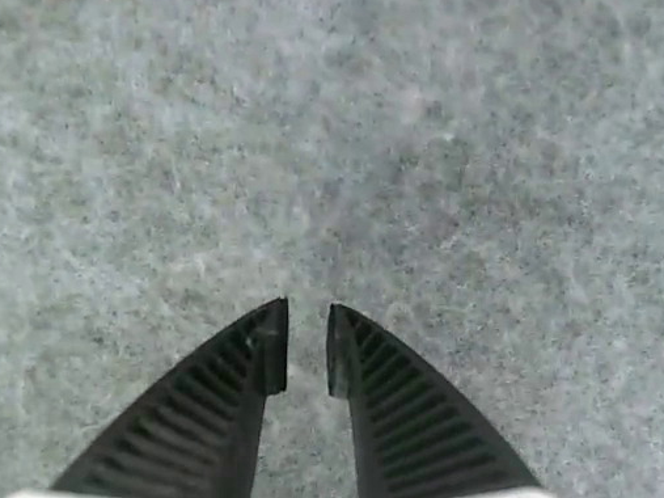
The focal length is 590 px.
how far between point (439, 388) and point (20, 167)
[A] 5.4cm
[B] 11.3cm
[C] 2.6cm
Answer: B
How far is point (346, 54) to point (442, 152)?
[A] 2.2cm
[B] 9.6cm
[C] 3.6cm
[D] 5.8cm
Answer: C
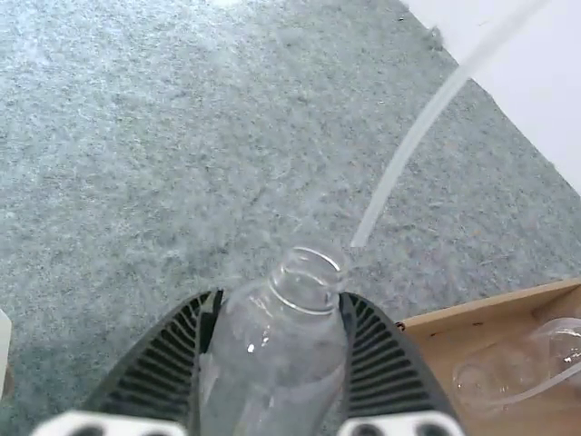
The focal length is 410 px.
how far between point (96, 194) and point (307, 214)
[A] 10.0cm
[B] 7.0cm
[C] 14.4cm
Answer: C
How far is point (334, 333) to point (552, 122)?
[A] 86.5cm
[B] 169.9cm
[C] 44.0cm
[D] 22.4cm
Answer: C
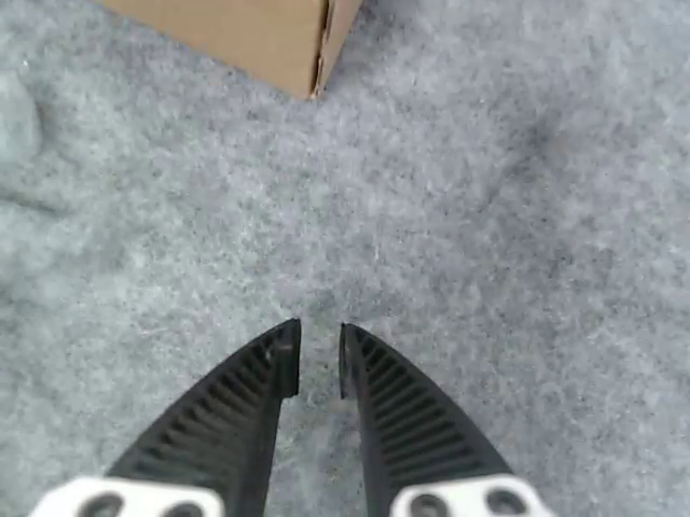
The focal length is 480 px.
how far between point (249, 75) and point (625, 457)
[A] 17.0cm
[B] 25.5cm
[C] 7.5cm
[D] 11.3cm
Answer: A
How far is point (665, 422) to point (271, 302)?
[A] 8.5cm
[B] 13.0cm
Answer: B
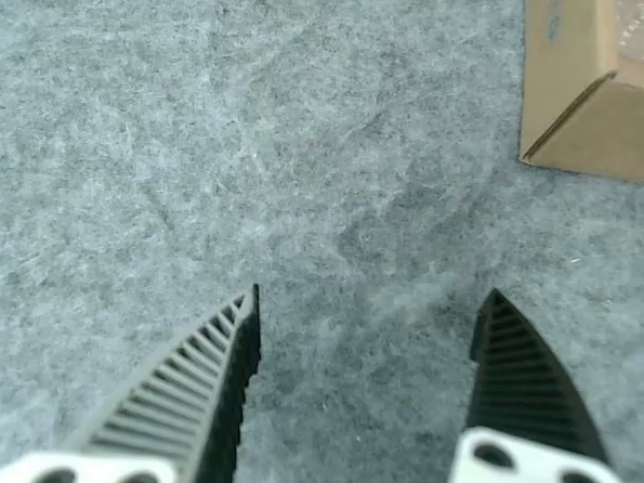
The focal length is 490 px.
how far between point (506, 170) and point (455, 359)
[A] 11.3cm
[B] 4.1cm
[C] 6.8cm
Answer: C
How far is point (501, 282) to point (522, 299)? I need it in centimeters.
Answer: 0.8cm
